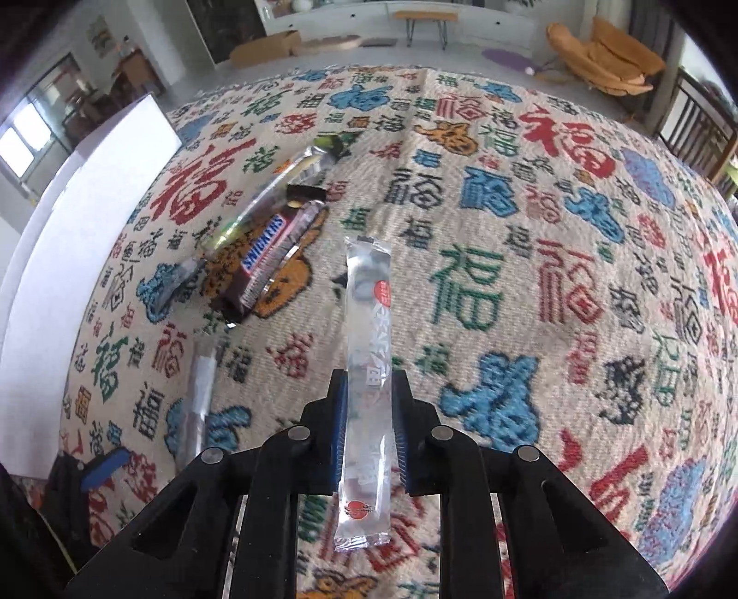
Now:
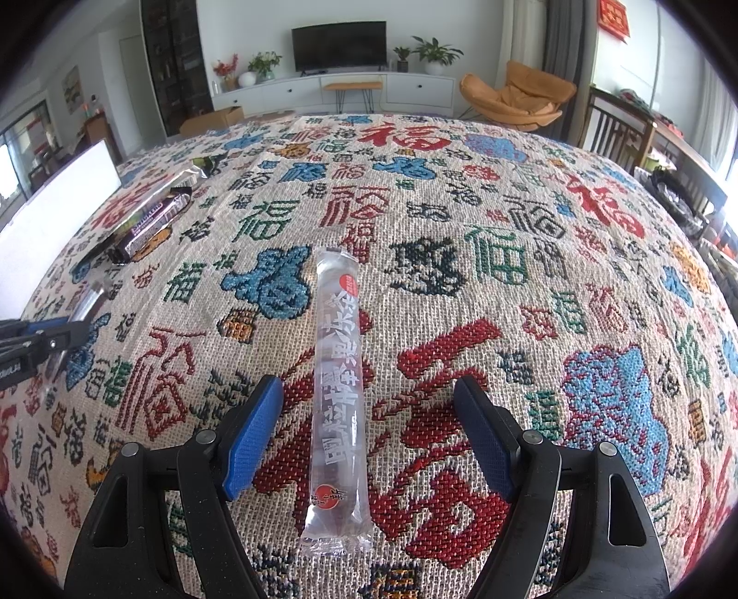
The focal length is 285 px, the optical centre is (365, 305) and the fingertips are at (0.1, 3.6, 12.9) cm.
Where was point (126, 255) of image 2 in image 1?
[242, 309]
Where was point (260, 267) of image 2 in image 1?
[486, 382]
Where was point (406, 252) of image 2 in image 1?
[614, 373]
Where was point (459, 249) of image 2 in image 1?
[647, 372]
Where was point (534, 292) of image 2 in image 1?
[673, 412]
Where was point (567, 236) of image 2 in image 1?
[701, 338]
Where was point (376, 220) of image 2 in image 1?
[599, 329]
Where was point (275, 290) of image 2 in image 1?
[506, 420]
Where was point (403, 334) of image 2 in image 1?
[598, 465]
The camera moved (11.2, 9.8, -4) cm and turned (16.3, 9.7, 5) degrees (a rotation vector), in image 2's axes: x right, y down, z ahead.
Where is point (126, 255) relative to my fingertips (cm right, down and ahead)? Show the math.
In image 1: (242, 309)
Lens distortion: too large to triangulate
Depth ≈ 18.1 cm
Right of the camera ≈ -20.9 cm
Down from the camera ≈ -4.3 cm
Offset = (right, down, depth) − fingertips = (-20.9, -4.3, 18.1) − (0.1, 3.6, 12.9) = (-21.0, -7.9, 5.2) cm
Between the fingers? no
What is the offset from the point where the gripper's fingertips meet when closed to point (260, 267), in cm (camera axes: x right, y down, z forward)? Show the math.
In image 1: (486, 382)
Lens distortion: small
Corrected for the turn = (486, 382) rotated by (-16.3, -9.7, -5) degrees = (453, 461)
Disparity in y = 461 − 267 = 194 px
Pixels from centre = 461 − 305 = 156 px
Depth = (focal length × move down − pixels from centre × move ahead) / disparity = (285 × 9.8 − 156 × (-4)) / 194 = (2793 − (-624)) / 194 = 3417 / 194 = 17.6 cm
Right of the camera ≈ -6.8 cm
Down from the camera ≈ -2.5 cm
Offset = (right, down, depth) − fingertips = (-6.8, -2.5, 17.6) − (0.1, 3.6, 12.9) = (-6.9, -6.1, 4.7) cm
Between the fingers? no
